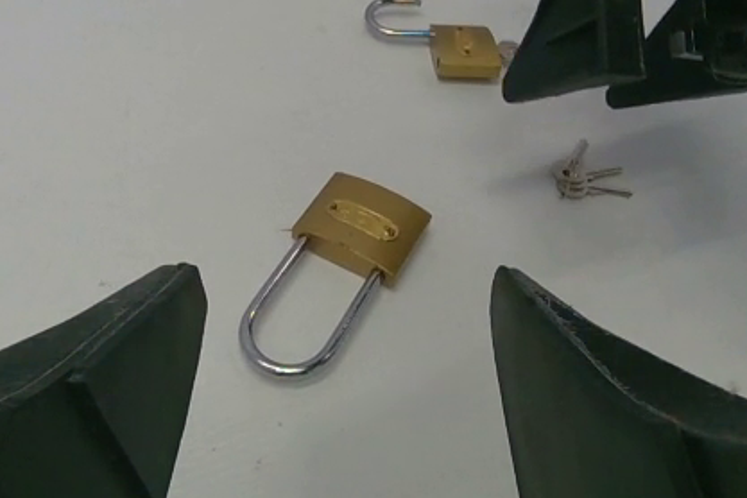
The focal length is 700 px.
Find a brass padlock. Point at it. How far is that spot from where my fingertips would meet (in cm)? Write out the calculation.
Where the fingertips would meet: at (344, 276), depth ≈ 15.0 cm
Brass padlock: at (364, 228), depth ≈ 34.4 cm
Ahead = object depth − fingertip depth = 34.4 − 15.0 = 19.4 cm
Right of the fingertips ≈ 0.4 cm
Down from the fingertips ≈ -0.2 cm
Distance = √(ahead² + right² + down²) = √(19.4² + 0.4² + (-0.2)²) = 19.4 cm
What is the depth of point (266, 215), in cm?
36.3
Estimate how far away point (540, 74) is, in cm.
31.8
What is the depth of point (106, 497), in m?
0.097
